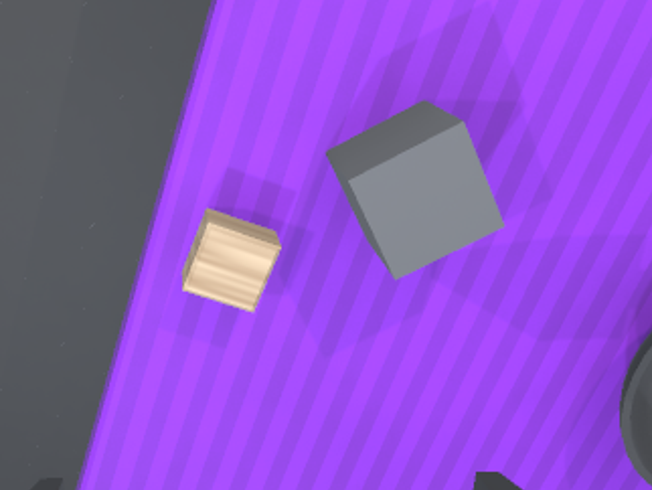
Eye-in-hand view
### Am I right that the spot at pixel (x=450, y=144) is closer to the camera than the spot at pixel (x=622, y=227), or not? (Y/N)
Y

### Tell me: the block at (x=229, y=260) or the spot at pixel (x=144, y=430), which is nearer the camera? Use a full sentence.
Between the spot at pixel (x=144, y=430) and the block at (x=229, y=260), the nearer to the camera turns out to be the block at (x=229, y=260).

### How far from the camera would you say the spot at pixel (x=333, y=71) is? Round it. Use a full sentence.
In camera coordinates, the spot at pixel (x=333, y=71) has a depth of 0.24 metres.

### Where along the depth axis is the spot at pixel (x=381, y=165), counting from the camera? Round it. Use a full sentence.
From the lens, the spot at pixel (x=381, y=165) is about 0.21 metres away.

